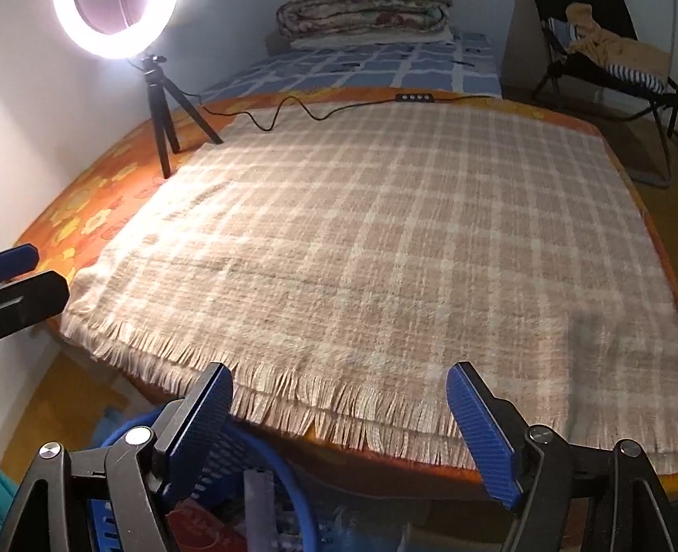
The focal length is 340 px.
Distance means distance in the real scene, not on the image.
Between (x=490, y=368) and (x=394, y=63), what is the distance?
0.955 m

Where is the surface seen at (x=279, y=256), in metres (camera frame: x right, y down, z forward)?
(-0.055, -0.018, 0.310)

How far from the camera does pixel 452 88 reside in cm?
65.4

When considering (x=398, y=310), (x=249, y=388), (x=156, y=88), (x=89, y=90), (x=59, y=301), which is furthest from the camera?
(x=89, y=90)

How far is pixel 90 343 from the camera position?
0.287m

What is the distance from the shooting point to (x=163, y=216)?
398mm

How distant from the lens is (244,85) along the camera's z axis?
949 mm

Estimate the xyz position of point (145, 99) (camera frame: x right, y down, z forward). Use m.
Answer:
(-0.620, -0.566, 0.850)

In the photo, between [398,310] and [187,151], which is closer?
[398,310]

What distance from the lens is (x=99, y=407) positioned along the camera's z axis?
22.62 inches

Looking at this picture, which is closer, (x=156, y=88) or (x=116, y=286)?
(x=116, y=286)

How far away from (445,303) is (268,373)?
0.144 metres

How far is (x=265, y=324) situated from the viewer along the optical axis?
26.7 cm

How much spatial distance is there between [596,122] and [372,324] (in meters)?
1.705

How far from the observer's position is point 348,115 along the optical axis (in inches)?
20.51

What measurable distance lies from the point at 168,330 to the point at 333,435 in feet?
0.574

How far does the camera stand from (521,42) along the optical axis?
1286 millimetres

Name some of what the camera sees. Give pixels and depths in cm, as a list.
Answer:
- blue basket [311, 526]: 19.8 cm
